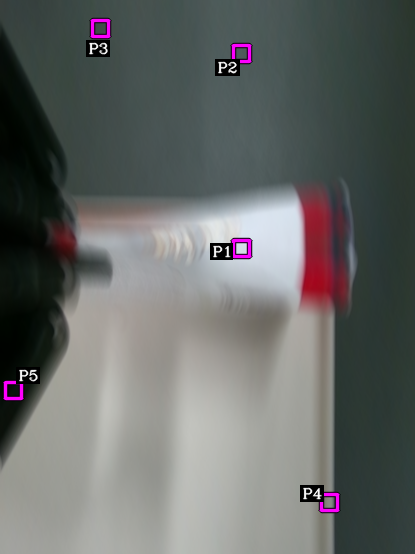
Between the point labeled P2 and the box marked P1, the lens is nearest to the box marked P1.
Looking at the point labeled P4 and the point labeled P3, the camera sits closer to the point labeled P4.
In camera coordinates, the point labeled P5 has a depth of 88 mm.
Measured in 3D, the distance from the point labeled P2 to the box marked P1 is 194 mm.
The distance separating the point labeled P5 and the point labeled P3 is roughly 257 mm.
